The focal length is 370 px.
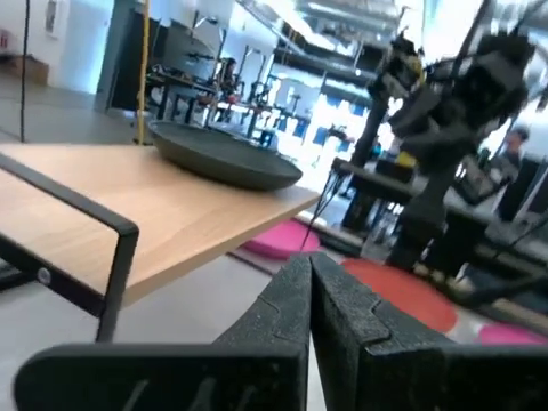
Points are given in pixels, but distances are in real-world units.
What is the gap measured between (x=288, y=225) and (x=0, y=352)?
574mm

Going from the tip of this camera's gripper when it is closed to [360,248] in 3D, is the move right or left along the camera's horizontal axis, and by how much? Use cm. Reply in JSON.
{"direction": "right", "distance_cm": 17.9}

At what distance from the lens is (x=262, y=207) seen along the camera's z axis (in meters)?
0.367

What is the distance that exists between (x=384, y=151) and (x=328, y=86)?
11.906ft

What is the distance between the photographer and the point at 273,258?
638 millimetres

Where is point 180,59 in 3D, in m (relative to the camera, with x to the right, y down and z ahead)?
(-1.087, -1.699, 4.319)

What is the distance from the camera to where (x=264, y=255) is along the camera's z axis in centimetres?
64.2

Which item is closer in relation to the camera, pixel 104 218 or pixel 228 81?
pixel 104 218

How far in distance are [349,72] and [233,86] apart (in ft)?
4.798

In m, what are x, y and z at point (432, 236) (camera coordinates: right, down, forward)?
(0.307, 0.061, 0.715)

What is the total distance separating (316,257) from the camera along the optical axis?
0.325 feet

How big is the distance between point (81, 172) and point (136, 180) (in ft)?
0.140

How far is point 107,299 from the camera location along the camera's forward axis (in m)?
0.158

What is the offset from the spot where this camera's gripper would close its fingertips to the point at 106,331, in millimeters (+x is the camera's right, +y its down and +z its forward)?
(-84, 36, 52)

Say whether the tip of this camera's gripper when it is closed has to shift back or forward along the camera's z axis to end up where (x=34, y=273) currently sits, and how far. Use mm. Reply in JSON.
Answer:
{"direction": "forward", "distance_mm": 63}

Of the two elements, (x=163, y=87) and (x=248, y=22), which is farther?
(x=248, y=22)

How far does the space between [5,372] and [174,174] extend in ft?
0.693

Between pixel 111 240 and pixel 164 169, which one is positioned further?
pixel 164 169

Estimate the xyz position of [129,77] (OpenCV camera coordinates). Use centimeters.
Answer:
(-193.5, -171.9, 494.5)

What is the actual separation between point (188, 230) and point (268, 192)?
190mm

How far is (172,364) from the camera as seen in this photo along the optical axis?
34mm

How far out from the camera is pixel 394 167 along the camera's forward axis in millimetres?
1134

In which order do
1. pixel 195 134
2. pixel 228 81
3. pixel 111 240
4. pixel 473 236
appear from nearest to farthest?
pixel 111 240
pixel 195 134
pixel 473 236
pixel 228 81

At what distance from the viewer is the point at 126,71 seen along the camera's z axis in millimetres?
4938

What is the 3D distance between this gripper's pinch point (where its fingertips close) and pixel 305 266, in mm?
18

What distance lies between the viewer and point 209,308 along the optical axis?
1.443 feet

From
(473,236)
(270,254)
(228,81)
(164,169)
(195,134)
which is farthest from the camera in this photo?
(228,81)
